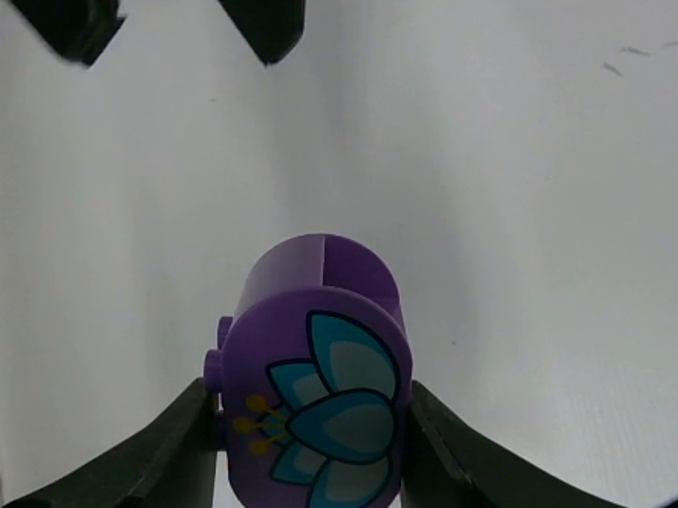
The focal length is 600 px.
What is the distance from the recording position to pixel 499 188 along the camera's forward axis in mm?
386

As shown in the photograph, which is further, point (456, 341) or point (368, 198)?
point (368, 198)

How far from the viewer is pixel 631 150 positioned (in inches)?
14.84

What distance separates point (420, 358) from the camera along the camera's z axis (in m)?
0.375

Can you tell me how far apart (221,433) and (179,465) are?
3.5 cm

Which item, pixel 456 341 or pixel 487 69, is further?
pixel 487 69

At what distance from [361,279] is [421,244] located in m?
0.259

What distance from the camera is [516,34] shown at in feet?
1.319

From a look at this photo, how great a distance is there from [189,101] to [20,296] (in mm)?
186

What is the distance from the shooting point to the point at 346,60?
41.8 centimetres

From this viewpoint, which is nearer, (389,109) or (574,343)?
(574,343)

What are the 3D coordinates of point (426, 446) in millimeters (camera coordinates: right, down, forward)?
(15, 34, 104)

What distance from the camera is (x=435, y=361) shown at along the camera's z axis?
37.3cm

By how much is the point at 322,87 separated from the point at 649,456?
308 millimetres

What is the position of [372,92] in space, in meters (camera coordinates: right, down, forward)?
(0.022, -0.106, 0.411)

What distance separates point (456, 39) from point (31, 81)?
314mm

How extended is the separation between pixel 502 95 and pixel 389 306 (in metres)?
0.301

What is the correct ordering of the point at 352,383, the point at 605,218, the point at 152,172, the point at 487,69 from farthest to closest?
the point at 152,172, the point at 487,69, the point at 605,218, the point at 352,383

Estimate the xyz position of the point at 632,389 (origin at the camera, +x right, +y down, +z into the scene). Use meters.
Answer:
(0.172, 0.080, 0.352)

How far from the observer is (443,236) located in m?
0.386

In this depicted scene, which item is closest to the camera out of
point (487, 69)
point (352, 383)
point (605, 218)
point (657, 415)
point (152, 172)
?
point (352, 383)

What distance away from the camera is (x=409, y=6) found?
0.418m

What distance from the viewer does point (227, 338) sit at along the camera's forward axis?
116 mm
